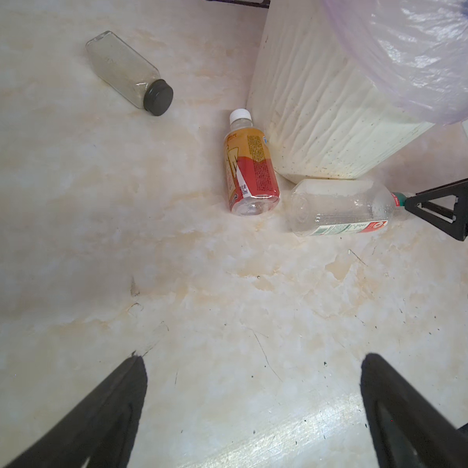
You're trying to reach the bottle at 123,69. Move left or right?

left

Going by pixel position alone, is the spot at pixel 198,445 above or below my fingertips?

below

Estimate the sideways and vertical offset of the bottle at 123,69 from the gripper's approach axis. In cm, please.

left: 15.8 and up: 10.4

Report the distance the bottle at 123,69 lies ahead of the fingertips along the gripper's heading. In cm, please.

31.2

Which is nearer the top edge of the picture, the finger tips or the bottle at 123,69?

the bottle at 123,69

